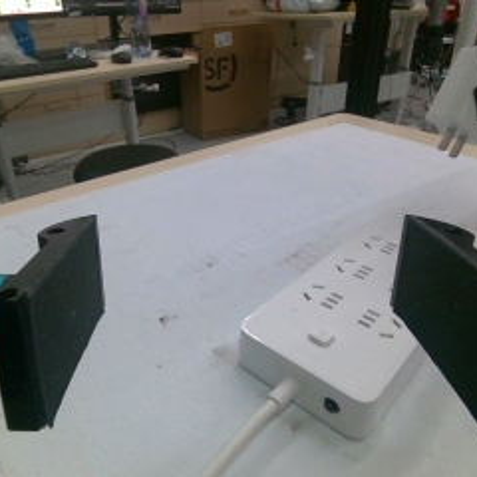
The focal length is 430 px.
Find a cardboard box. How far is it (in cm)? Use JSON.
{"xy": [227, 82], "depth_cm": 266.7}
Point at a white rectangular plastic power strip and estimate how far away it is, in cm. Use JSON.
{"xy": [326, 336], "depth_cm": 24.6}
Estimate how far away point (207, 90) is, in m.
2.615
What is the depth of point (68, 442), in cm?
23.0
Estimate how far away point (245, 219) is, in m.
0.435
